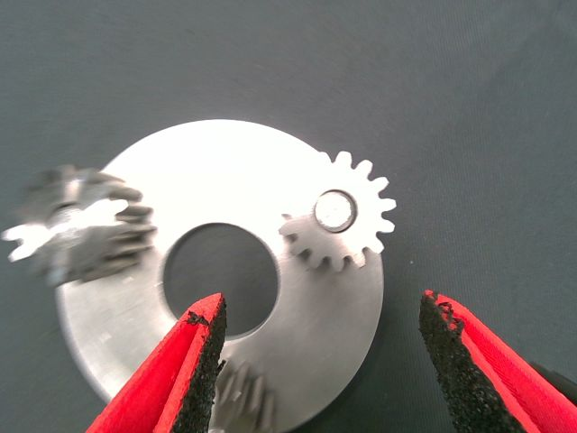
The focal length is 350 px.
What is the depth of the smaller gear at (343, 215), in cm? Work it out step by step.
Physical size ≈ 4.7 cm
Edges: (314, 267), (372, 165)
Size in pixels = √((372 − 314)² + (267 − 165)²) = 117 px
Distance from the camera = focal length × physical size / size in pixels = 350 × 4.7 / 117 = 14.1 cm
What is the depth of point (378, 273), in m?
0.150
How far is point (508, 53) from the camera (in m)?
0.158
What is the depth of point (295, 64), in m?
0.157
